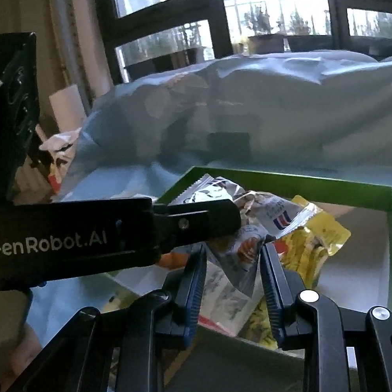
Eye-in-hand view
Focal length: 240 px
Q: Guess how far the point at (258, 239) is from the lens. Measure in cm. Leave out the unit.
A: 11.4
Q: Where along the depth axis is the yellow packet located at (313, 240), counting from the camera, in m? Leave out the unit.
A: 0.191
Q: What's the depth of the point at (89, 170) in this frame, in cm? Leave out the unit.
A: 65.6
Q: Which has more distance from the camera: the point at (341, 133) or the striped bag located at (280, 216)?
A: point at (341, 133)
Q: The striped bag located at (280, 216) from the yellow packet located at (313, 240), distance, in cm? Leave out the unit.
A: 8.5
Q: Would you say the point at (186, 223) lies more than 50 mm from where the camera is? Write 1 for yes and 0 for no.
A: 1
